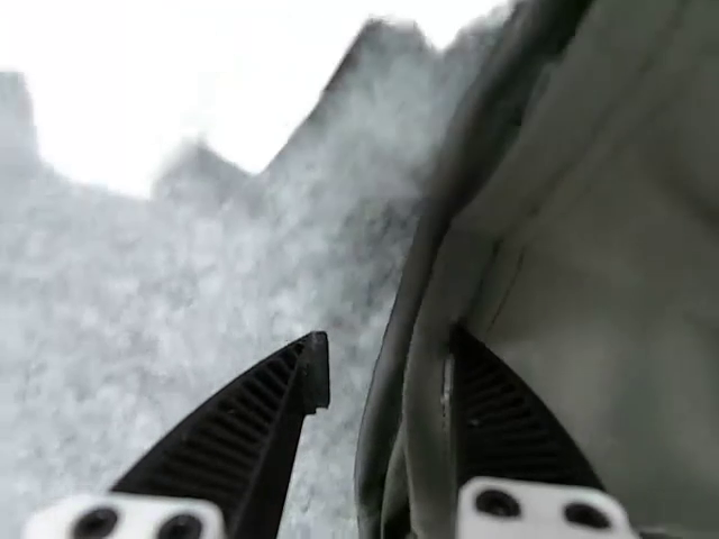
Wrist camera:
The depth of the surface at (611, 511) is 0.07 m.
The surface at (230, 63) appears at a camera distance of 0.10 m.
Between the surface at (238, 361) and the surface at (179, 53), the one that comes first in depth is the surface at (179, 53).
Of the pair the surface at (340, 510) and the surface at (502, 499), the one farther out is the surface at (340, 510).
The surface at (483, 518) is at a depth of 0.07 m.
